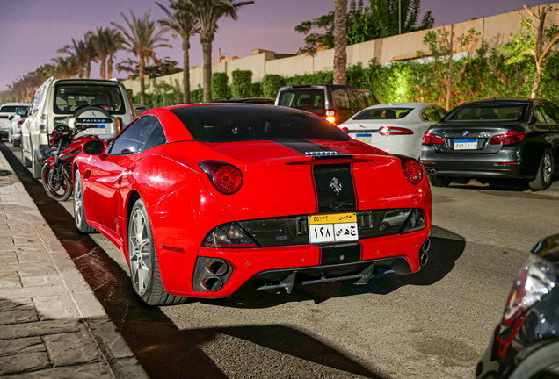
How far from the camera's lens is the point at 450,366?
10.3 feet

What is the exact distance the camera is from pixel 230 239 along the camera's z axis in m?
3.47

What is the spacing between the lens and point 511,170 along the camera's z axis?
30.4 feet

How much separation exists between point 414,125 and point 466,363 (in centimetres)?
876

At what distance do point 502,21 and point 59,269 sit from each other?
21677 mm

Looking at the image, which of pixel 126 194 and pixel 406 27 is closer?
pixel 126 194

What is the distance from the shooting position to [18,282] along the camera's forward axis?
4441 millimetres

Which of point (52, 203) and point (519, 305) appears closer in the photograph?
point (519, 305)

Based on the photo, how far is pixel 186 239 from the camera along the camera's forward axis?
3537 mm

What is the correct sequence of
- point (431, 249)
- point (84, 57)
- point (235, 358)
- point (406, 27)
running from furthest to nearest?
point (84, 57) > point (406, 27) > point (431, 249) > point (235, 358)

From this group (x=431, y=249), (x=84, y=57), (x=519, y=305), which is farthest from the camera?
(x=84, y=57)

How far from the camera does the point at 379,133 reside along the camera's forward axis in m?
11.2

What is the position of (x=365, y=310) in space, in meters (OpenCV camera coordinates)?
(0.61, 0.85, 4.06)

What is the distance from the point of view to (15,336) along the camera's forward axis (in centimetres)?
337

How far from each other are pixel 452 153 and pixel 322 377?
7550 mm

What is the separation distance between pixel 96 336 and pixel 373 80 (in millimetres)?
27109

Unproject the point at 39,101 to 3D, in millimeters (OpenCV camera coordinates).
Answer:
(-4969, -1833, 11922)

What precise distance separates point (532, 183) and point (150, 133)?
7.61m

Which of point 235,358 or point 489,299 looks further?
point 489,299

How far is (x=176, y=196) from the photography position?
3.62 m

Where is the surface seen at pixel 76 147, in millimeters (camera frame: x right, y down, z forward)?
(-3311, -679, 9352)

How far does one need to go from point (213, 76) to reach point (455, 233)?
43573mm

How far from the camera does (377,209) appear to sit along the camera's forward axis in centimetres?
377
